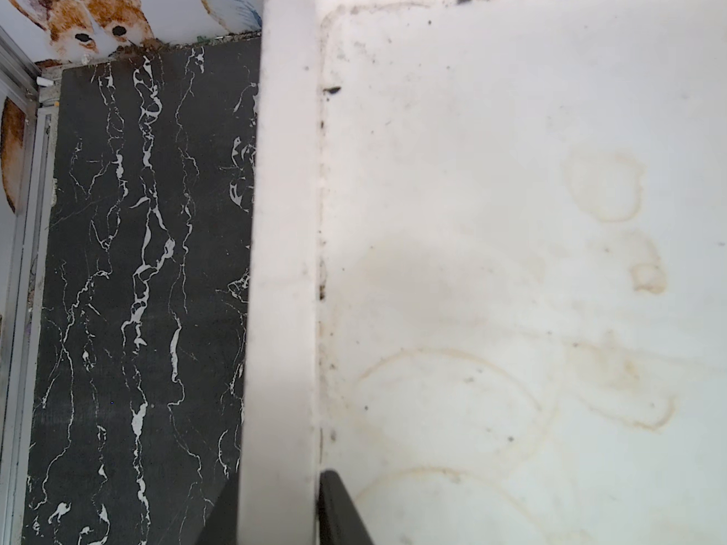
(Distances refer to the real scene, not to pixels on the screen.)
The distance of the point at (96, 182) from the point at (509, 146) is about 422 millimeters.
In terms of distance to the camera, between the point at (96, 182) and the point at (451, 479) the larger belongs to the point at (96, 182).
The z-distance from the camera to the point at (524, 409) is 111 millimeters.
Relative to the camera, the point at (40, 228) sits at a depth of 359 millimeters.
